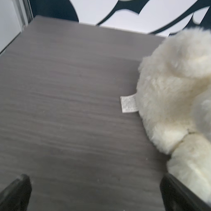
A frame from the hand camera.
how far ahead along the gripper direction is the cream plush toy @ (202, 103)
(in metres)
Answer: 0.030 metres along the approach axis.
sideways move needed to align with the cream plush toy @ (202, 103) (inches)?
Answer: For the cream plush toy @ (202, 103): 3.2 inches right.
